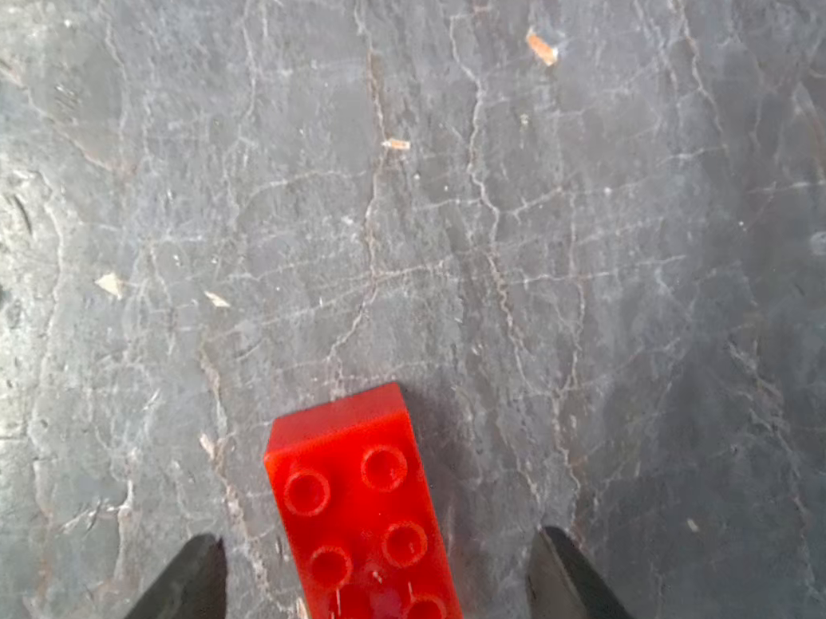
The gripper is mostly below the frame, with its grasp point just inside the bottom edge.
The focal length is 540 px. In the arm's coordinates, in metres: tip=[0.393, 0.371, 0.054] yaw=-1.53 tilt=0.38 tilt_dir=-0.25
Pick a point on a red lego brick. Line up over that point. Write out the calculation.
Red lego brick: at (345, 465)
Where the gripper would land: (368, 524)
Gap right in the picture ≈ -0.006 m
Gap up in the picture ≈ 0.012 m
Picture right, in the arm's axes = (cos(yaw), sin(yaw)) = (cos(-1.53), sin(-1.53)) = (0.041, -0.999)
Picture up, in the arm's axes = (-sin(yaw), cos(yaw)) = (0.999, 0.041)
Move = gap right × picture right + gap up × picture up = -0.006 × (0.041, -0.999) + 0.012 × (0.999, 0.041) = (0.012, 0.006) m
Goal = tip + move = (0.393, 0.371) + (0.012, 0.006) = (0.405, 0.377) m
Length of the move = √(0.012² + 0.006²) = 0.013 m
Already lined up (within 0.02 m)? 0.013 < 0.02, so yes
